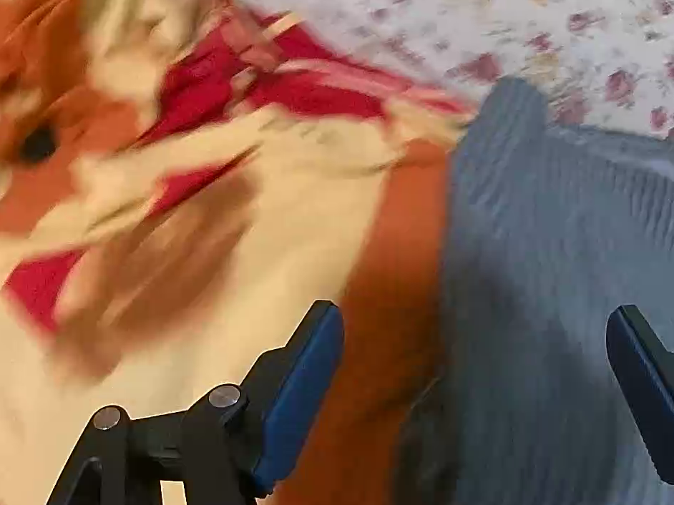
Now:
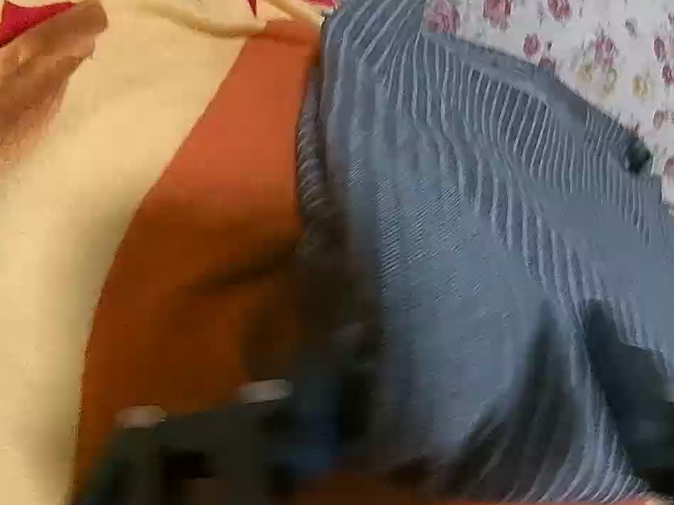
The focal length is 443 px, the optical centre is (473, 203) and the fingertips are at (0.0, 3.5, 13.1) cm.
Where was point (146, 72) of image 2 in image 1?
[307, 228]
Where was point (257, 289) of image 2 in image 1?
[410, 408]
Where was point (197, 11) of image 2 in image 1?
[340, 158]
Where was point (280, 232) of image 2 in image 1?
[432, 355]
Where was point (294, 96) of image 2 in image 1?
[441, 222]
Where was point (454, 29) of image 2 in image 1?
[581, 119]
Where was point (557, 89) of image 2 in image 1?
out of view
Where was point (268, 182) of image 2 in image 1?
[423, 310]
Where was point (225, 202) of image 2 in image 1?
[384, 331]
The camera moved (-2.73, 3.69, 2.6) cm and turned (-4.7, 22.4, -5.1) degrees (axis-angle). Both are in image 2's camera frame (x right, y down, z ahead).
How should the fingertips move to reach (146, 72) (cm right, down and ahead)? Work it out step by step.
In image 1: (307, 228)
Lens distortion: too large to triangulate
Estimated depth ≈ 13.2 cm
Right of the camera ≈ -12.7 cm
Down from the camera ≈ -5.1 cm
From the fingertips = (right, down, depth) - fingertips = (-12.7, -5.1, 13.2) - (0.0, 3.5, 13.1) = (-12.7, -8.6, 0.1) cm
Between the fingers? no
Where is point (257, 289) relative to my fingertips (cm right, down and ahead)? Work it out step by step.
In image 1: (410, 408)
Lens distortion: too large to triangulate
Estimated depth ≈ 12.0 cm
Right of the camera ≈ -6.5 cm
Down from the camera ≈ 2.6 cm
From the fingertips = (right, down, depth) - fingertips = (-6.5, 2.6, 12.0) - (0.0, 3.5, 13.1) = (-6.5, -0.9, -1.1) cm
Between the fingers? no
